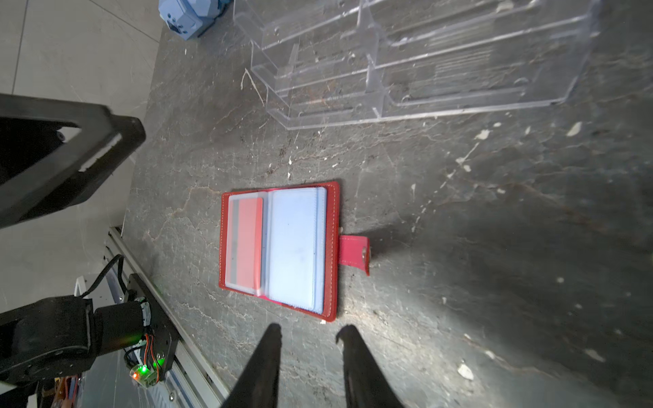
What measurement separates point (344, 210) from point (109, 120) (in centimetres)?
15.9

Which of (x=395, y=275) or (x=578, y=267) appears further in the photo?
(x=395, y=275)

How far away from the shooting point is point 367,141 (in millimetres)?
181

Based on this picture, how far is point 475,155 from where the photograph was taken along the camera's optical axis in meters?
0.139

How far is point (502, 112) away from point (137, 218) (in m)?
0.577

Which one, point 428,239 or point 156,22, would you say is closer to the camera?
point 428,239

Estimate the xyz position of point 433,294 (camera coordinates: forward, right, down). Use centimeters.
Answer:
(14.5, 7.7, 5.4)

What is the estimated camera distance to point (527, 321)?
11.9cm

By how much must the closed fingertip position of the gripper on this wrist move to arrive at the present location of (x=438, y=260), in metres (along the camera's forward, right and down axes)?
(0.051, 0.081, -0.017)

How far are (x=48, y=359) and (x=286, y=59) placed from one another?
1.368ft

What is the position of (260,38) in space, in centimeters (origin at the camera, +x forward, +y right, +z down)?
(27.6, -6.3, -18.7)

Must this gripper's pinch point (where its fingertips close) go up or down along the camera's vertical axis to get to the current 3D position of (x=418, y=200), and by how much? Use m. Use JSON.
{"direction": "up", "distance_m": 0.053}

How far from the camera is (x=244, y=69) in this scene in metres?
0.290

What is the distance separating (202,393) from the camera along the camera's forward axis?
278 mm

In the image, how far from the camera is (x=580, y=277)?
110mm

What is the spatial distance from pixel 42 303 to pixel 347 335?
41.1cm

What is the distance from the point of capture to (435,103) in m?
0.155

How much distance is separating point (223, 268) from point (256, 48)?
0.825 ft

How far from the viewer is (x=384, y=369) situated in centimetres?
15.8

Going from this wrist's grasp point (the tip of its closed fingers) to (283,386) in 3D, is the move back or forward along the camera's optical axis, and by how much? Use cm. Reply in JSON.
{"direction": "back", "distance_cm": 3.0}

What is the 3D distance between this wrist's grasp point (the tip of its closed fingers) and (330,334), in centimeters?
10.4

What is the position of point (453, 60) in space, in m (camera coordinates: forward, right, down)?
(0.151, 0.093, -0.089)

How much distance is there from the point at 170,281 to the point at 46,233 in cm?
38.4

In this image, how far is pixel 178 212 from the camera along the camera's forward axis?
14.25 inches

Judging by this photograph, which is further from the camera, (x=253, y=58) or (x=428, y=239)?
(x=253, y=58)

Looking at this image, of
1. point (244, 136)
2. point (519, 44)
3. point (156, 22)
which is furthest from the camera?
point (156, 22)

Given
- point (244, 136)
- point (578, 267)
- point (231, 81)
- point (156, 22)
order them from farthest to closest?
point (156, 22), point (231, 81), point (244, 136), point (578, 267)
